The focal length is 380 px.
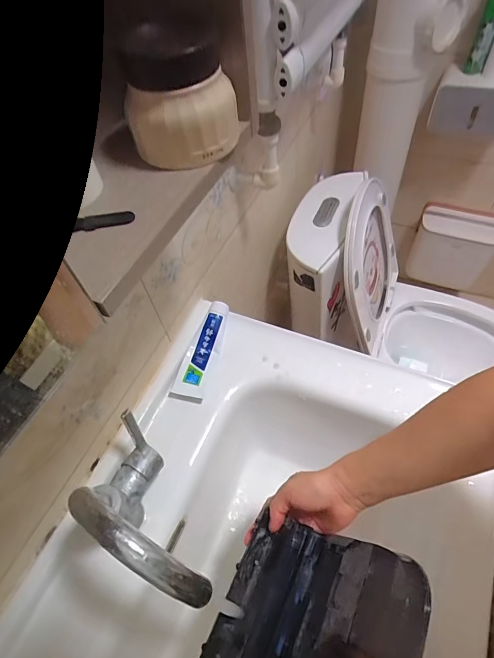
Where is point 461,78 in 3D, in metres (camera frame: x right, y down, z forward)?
(0.569, -0.665, 1.001)

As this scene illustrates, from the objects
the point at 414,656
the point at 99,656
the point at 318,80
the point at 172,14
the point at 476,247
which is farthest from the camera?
the point at 476,247

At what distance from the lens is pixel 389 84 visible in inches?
40.31

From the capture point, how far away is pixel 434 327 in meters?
1.208

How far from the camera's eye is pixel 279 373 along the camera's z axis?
59.9 cm

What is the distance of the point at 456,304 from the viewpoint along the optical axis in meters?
1.157

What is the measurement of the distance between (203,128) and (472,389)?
313 millimetres

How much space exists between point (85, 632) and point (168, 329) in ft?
1.295

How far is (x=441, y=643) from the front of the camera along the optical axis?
16.60 inches

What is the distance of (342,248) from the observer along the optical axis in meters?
0.851

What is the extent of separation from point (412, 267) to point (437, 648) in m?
1.343

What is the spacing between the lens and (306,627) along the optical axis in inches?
13.28

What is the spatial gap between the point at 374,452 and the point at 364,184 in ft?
2.318

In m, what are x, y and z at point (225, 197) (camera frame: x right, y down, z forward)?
(-0.037, -0.224, 0.641)

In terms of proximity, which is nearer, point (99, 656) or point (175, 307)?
point (99, 656)

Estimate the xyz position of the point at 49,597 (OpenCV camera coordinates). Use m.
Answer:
(-0.231, 0.315, 0.442)

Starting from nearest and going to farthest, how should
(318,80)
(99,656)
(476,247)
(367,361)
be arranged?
(99,656)
(367,361)
(318,80)
(476,247)

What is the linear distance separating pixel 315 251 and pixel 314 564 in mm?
607

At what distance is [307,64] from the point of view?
2.741 feet

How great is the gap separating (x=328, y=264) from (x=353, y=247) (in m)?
0.117

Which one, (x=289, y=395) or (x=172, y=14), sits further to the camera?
(x=289, y=395)

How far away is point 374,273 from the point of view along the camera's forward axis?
101.9 centimetres

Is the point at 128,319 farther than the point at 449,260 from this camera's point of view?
No
